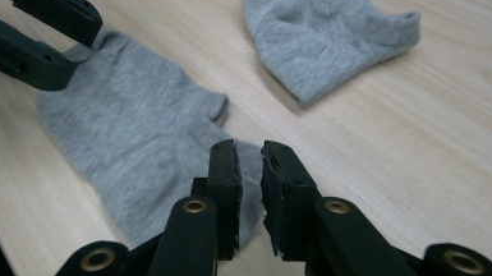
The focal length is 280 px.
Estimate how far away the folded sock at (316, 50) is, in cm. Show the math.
True size ≈ 8.3 cm
Edge pixels: (254, 50), (407, 50)
Size in pixels = 407 - 254 = 153 px
Depth = focal length · true size / size in pixels = 280 · 8.3 / 153 = 15.2 cm
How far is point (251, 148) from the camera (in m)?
0.14
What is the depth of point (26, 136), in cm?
15.8
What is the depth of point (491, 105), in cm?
14.4
